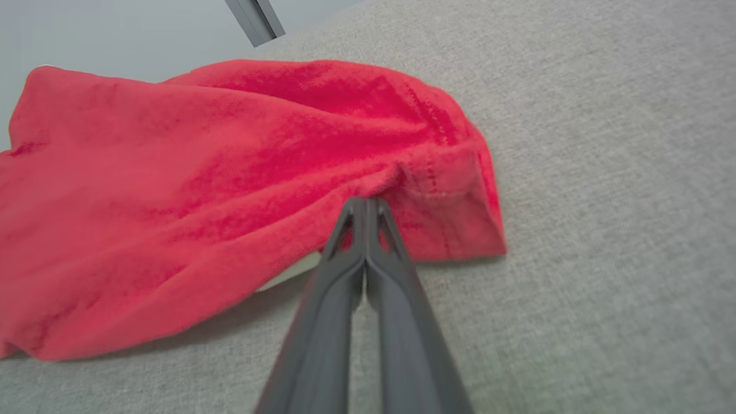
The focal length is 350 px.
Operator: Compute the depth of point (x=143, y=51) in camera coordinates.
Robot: Approx. 22.7 in
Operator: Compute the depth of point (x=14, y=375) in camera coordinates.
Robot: Approx. 6.0 in
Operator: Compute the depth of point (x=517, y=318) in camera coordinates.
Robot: Approx. 4.1 in
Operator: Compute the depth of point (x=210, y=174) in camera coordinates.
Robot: Approx. 6.7 in
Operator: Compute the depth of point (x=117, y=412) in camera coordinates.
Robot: Approx. 4.9 in
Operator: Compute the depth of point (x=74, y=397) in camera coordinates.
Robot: Approx. 5.3 in
